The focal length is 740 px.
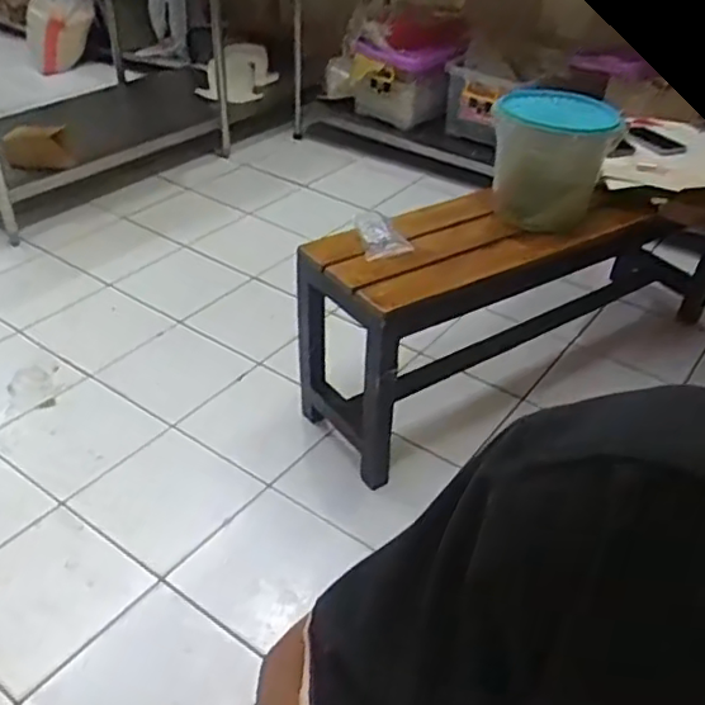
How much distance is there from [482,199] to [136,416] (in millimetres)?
998

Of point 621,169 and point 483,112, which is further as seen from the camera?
point 483,112

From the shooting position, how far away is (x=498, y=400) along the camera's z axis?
192.5 cm

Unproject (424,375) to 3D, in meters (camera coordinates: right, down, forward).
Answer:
(0.170, 0.056, 1.743)

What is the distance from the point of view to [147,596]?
55.84 inches

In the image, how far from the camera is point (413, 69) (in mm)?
2365

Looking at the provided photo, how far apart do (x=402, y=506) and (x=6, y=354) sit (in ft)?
4.081

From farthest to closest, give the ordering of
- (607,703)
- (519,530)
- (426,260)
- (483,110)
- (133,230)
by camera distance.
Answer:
1. (133,230)
2. (483,110)
3. (426,260)
4. (607,703)
5. (519,530)

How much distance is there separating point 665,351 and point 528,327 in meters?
0.462

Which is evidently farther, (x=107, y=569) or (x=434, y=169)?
(x=434, y=169)

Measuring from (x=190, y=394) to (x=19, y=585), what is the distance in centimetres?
62.8

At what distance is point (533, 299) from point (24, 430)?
1313 millimetres

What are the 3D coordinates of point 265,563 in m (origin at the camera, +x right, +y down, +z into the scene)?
(-0.176, 0.427, 1.489)

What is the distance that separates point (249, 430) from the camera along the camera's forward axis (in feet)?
5.991

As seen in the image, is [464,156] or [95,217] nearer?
[464,156]

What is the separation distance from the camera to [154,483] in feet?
5.475

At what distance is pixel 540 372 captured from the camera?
6.579 feet

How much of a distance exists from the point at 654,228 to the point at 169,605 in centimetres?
122.0

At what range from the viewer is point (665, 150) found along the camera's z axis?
1.409m

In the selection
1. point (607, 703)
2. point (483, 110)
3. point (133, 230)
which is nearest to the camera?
point (607, 703)

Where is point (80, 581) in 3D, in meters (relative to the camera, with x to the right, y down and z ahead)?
(-0.537, 0.452, 1.455)

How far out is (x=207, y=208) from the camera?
2836 millimetres

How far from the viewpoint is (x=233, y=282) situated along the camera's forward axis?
256.8cm
